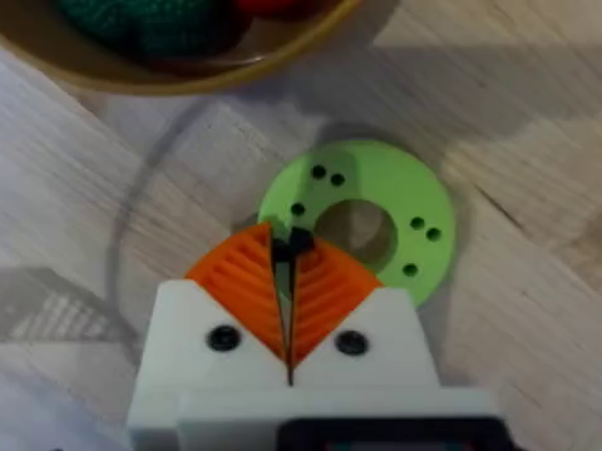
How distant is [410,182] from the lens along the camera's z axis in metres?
0.20

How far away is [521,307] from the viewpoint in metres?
0.23

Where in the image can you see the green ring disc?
[399, 213]

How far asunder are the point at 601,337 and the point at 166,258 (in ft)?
0.72

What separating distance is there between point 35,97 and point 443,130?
0.633 ft

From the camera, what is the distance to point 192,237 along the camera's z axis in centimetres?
22.8

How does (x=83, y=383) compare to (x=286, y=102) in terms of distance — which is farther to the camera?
(x=83, y=383)

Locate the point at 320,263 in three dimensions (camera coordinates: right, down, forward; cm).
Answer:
(0.7, 1.4, 17.0)

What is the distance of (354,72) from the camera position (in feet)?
0.67

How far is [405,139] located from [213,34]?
0.10 metres

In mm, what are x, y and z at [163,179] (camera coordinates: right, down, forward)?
(-67, -23, 222)

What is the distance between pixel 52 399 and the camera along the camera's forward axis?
257 mm

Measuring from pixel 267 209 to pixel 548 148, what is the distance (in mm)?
129

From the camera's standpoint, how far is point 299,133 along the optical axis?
0.21 meters

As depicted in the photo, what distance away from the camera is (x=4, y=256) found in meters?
0.24

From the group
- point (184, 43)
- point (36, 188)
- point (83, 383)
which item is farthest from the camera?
point (83, 383)

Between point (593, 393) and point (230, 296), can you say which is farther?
point (593, 393)

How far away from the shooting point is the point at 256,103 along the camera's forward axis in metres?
0.21
